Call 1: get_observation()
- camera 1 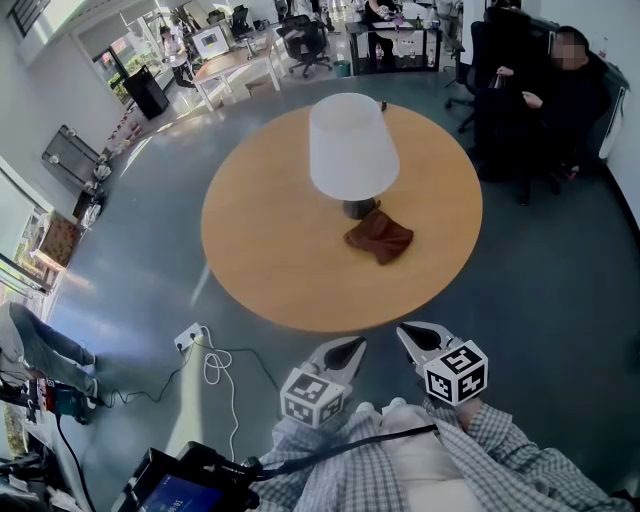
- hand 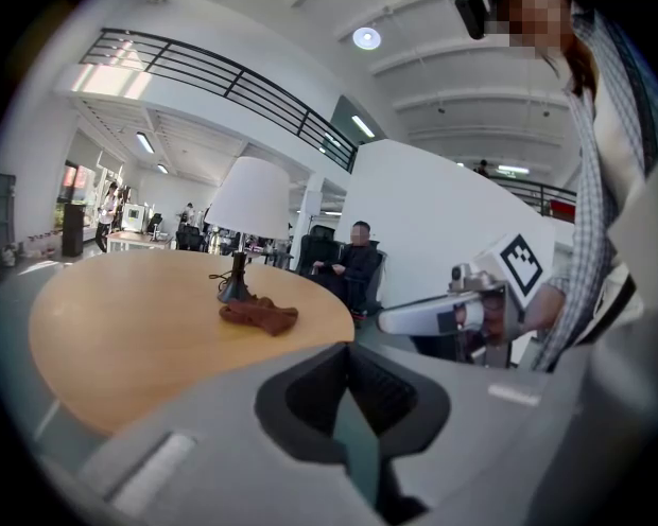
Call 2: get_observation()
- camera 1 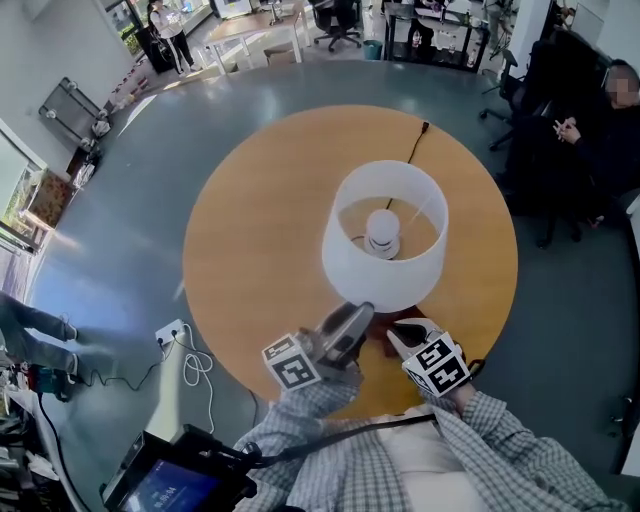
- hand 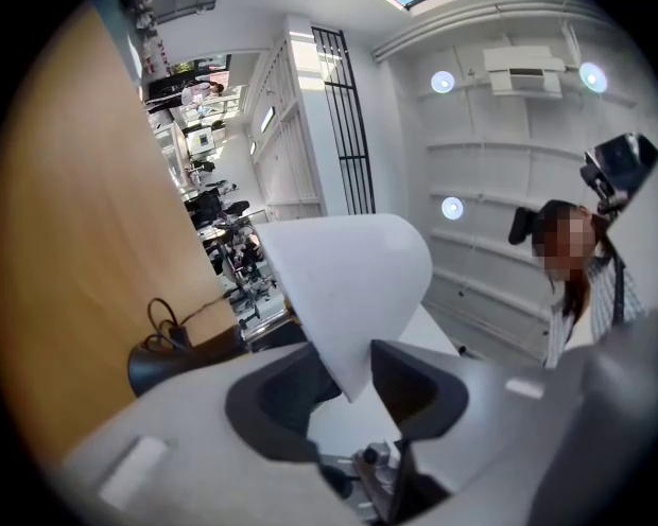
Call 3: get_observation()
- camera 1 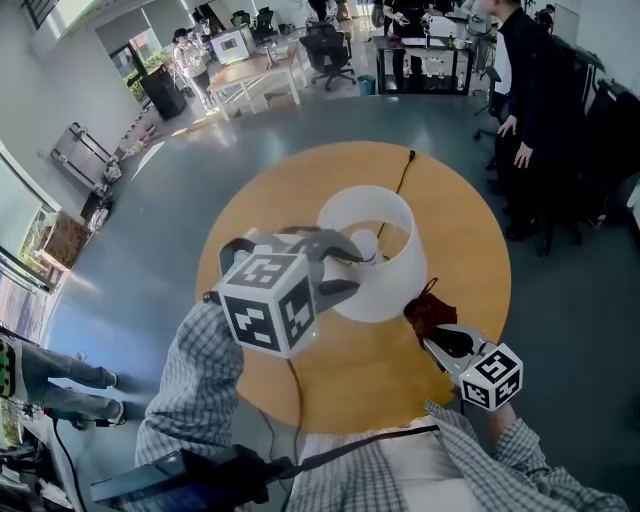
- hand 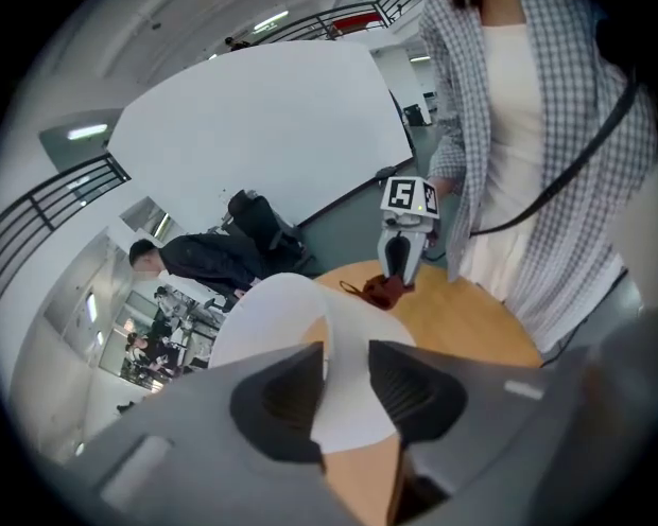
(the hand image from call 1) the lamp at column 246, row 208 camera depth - 0.29 meters
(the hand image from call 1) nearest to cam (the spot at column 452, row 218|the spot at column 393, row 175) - The spot at column 452, row 218
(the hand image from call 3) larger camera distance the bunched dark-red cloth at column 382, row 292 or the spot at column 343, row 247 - The spot at column 343, row 247
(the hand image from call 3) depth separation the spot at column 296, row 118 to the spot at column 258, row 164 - 0.27 meters
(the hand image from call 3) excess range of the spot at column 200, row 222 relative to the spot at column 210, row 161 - 0.47 meters
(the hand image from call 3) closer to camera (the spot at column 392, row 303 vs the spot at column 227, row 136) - The spot at column 392, row 303
